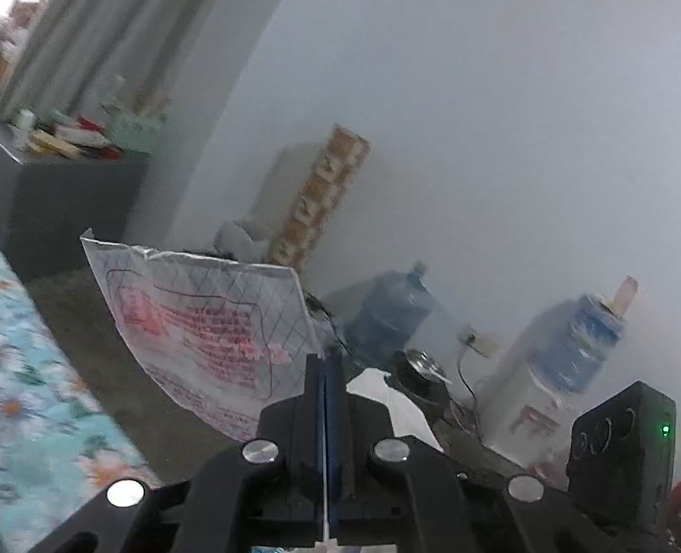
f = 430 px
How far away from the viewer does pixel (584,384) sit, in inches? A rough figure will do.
The estimated depth of pixel (584,384) from the camera is 61 in.

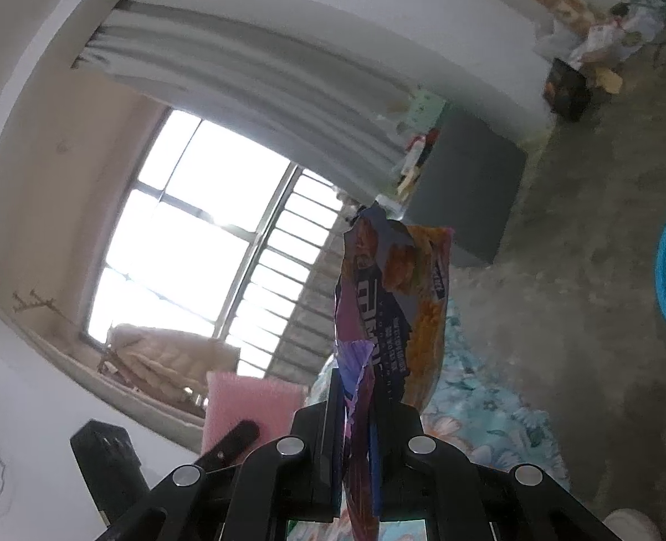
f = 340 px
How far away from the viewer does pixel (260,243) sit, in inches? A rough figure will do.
The estimated depth of pixel (260,243) from the camera is 102 in.

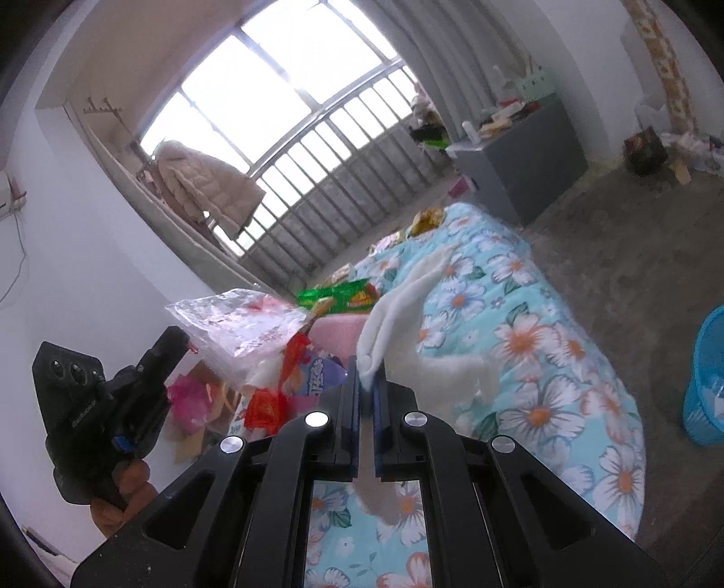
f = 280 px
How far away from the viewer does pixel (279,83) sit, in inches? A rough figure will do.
The estimated depth of pixel (279,83) from the camera is 72 in.

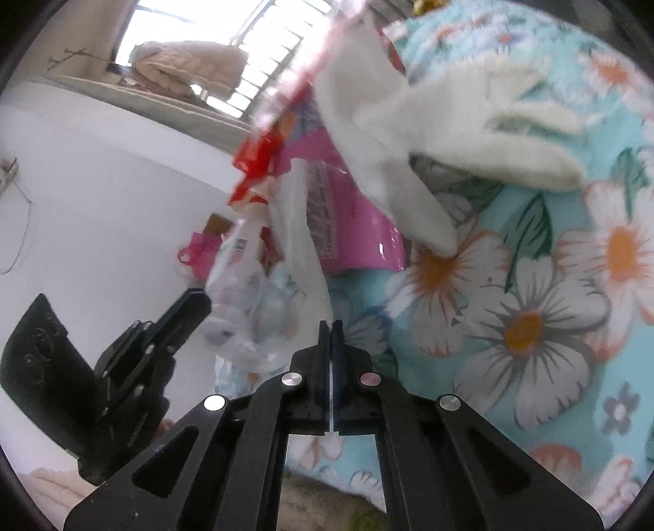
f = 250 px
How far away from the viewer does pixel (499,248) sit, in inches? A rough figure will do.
The estimated depth of pixel (499,248) from the camera is 3 in.

